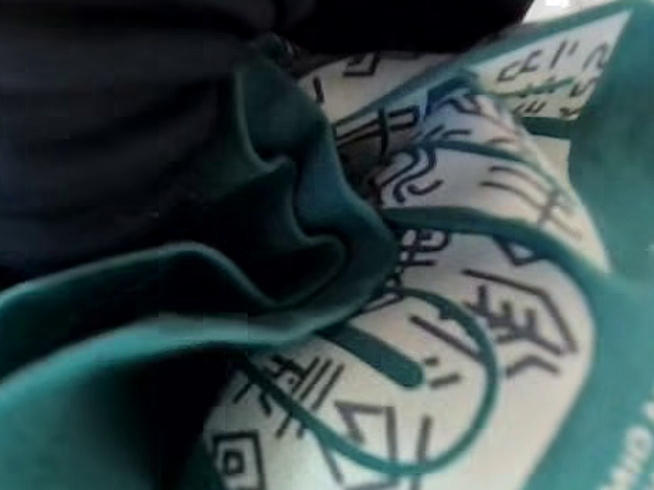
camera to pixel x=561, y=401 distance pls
10.2 cm.
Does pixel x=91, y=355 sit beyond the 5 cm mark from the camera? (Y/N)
Y.
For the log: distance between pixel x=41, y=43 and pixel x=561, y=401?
14.0 cm.
